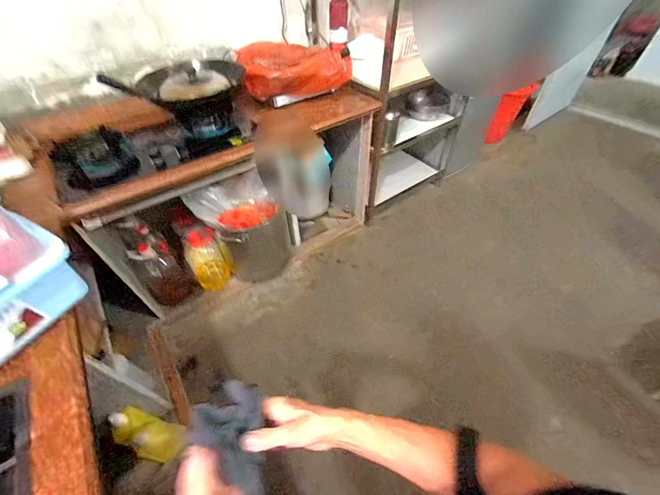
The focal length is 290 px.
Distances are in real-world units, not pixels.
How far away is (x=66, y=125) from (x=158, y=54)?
1.505 ft

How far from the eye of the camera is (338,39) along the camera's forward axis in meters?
1.456

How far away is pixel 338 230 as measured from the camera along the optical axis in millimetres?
1825

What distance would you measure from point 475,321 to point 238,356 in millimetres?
1178

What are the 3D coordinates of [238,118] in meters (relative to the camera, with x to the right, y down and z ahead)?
(-0.389, -0.548, 1.230)

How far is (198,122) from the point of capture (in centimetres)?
115.5

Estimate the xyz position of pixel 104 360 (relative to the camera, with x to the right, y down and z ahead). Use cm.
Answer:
(-65.8, 33.0, 84.2)

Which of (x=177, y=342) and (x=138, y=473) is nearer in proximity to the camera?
(x=138, y=473)

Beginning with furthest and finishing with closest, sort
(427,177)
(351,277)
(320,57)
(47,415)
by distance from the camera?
(427,177) > (351,277) > (320,57) > (47,415)

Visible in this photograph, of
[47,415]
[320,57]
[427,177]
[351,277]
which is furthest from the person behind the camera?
[427,177]

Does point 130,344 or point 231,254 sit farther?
point 231,254

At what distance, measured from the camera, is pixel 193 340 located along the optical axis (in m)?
1.400

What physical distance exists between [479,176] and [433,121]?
49.2 centimetres

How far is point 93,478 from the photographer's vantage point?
1.450 ft

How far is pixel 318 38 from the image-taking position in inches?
60.45

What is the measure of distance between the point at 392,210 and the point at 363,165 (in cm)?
53.8

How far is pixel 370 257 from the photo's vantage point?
1.784 m

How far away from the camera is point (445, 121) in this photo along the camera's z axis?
1.906 meters

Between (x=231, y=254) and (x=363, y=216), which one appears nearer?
(x=231, y=254)

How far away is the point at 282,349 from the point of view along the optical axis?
1507 mm

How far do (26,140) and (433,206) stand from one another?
201.4 cm

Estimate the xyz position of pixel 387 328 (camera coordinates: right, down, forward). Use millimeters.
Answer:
(313, 442, 1584)

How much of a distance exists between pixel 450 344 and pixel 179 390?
1255 millimetres
